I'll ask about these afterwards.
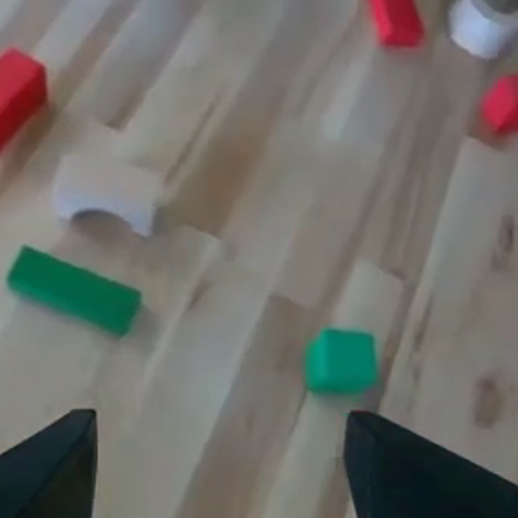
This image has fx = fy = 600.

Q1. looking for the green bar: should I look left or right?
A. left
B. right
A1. A.

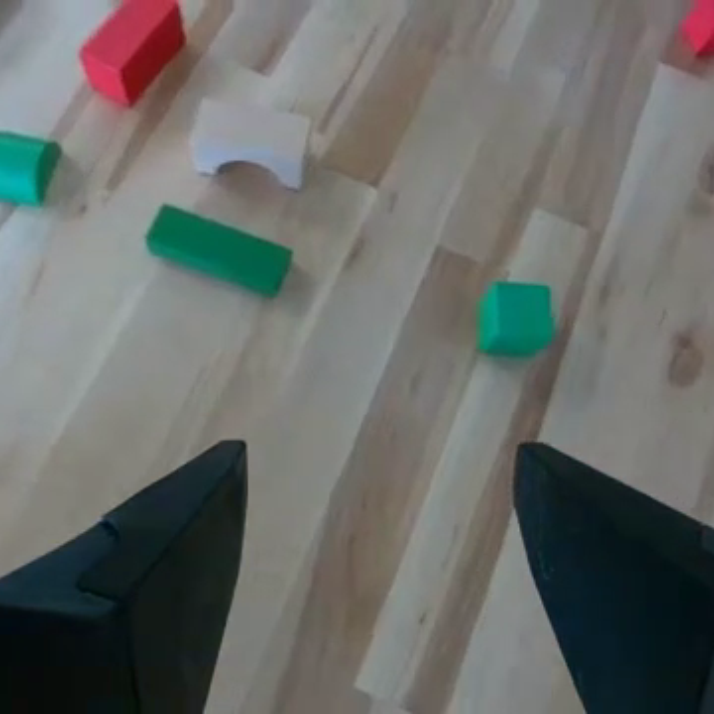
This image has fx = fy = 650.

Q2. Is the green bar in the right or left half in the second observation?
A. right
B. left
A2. B.

